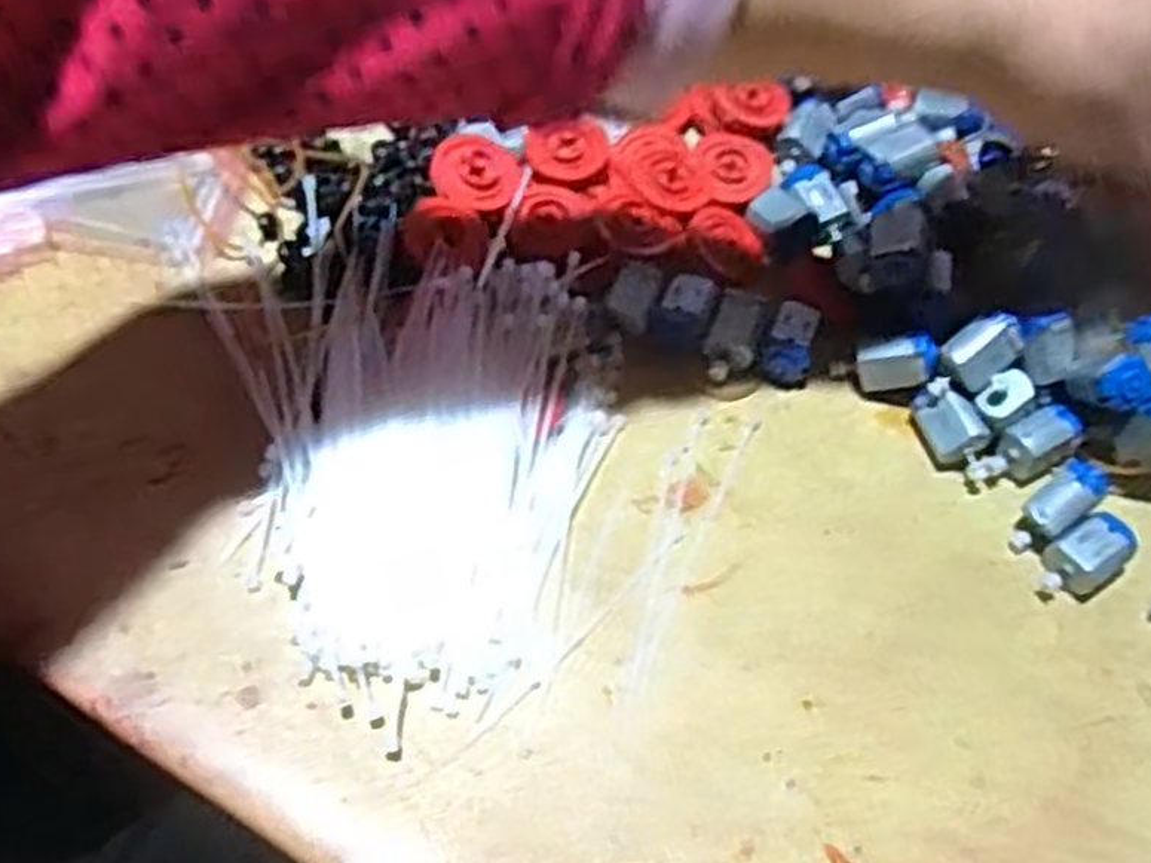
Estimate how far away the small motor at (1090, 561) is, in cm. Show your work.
Edges: (1056, 584), (1133, 529)
Real size ≈ 3.2 cm
Size in pixels = √((1133 - 1056)² + (584 - 529)²) = 95 px
Focal length ≈ 1110 px
Depth = focal length · real size / size in pixels = 1110 · 3.2 / 95 = 37.4 cm
